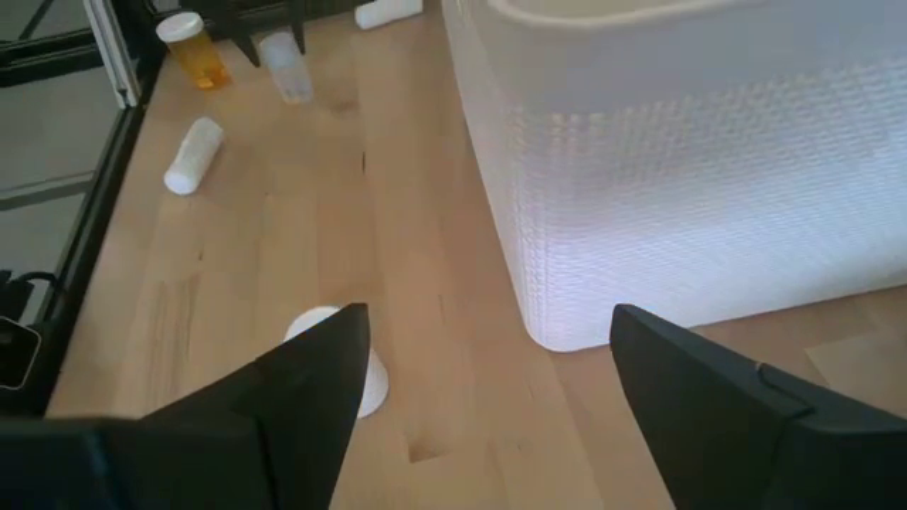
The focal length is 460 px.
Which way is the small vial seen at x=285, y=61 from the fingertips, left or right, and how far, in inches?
left 6.8 inches
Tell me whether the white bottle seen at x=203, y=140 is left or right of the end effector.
left
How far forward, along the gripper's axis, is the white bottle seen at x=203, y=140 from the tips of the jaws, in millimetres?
about 334 millimetres
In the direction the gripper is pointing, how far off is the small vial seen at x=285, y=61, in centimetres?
about 38.4 centimetres
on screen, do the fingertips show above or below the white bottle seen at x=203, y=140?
below
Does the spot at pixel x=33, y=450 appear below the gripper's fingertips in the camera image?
yes
